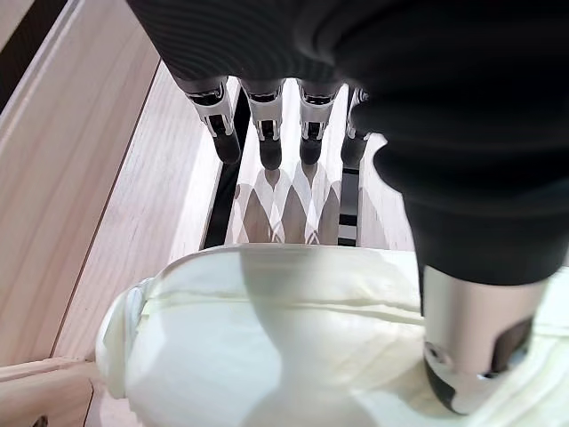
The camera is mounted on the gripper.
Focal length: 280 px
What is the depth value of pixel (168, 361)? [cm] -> 10.7 cm
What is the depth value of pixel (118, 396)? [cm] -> 10.7 cm
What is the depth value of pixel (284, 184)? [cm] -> 19.8 cm
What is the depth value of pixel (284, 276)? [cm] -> 12.2 cm
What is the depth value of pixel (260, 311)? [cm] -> 11.7 cm
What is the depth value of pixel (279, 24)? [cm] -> 5.9 cm
